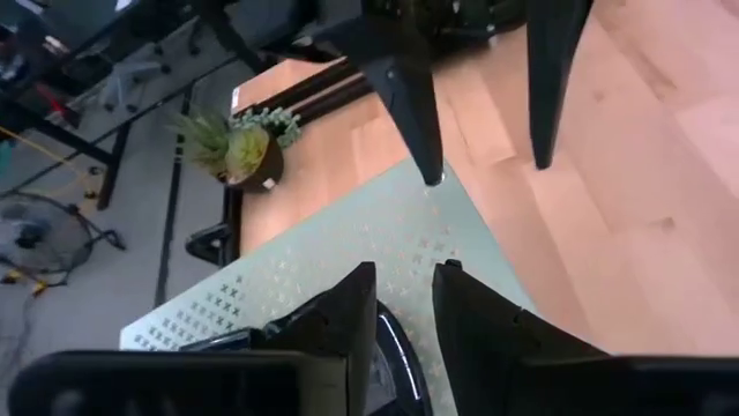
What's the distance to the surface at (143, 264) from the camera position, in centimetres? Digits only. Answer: 203.3
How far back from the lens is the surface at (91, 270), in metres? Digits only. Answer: 2.216
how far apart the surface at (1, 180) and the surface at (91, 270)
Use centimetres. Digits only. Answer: 197.0
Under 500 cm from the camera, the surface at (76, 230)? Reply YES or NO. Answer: YES.
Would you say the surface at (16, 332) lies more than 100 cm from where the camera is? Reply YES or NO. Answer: YES.
